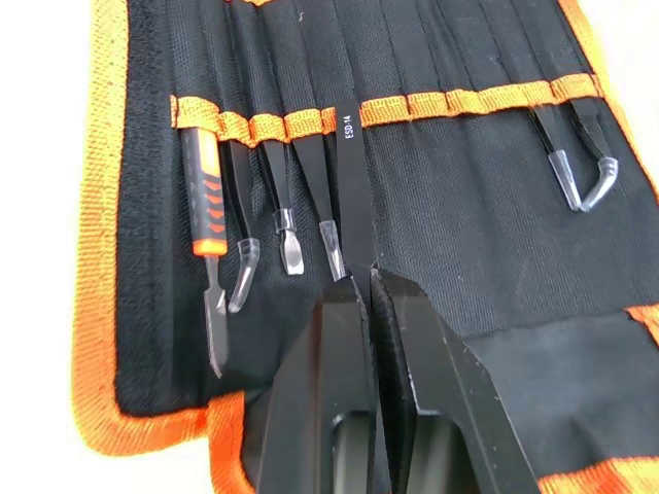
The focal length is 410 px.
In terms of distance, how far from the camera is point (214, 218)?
124 millimetres

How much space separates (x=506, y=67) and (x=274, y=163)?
107 mm

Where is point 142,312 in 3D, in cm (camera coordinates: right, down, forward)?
(-5.0, 1.8, 10.9)

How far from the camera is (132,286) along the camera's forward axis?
109mm

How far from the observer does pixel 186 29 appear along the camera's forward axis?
14.7 cm

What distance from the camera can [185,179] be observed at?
4.97 inches

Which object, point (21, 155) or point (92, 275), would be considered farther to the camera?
point (21, 155)

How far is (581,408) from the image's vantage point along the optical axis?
125 mm

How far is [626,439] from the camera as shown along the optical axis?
0.12 metres

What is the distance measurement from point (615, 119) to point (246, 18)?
155 millimetres

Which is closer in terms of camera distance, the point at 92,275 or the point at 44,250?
the point at 92,275

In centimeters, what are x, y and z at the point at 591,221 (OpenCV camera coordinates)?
(9.7, -0.9, 14.8)

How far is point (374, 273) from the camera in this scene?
0.324 ft

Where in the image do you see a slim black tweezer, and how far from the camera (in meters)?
(351, 184), 0.132 meters

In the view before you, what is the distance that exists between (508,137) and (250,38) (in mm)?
109

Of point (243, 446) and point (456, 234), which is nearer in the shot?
point (243, 446)

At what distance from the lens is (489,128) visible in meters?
0.16

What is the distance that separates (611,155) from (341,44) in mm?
116
